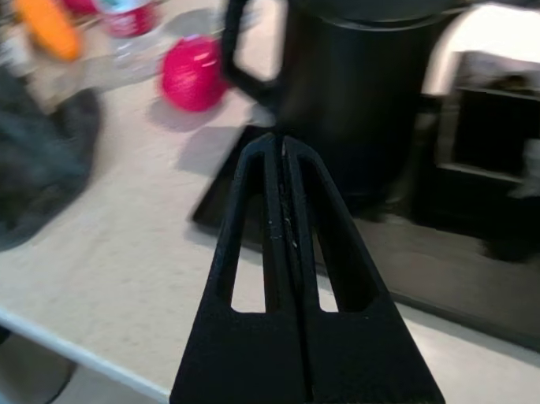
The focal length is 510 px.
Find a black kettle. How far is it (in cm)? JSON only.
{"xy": [376, 1], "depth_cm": 34.8}
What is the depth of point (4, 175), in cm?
49.1
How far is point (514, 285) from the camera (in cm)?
40.8
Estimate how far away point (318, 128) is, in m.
0.428
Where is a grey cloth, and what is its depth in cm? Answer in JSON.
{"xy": [1, 155], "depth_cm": 49.6}
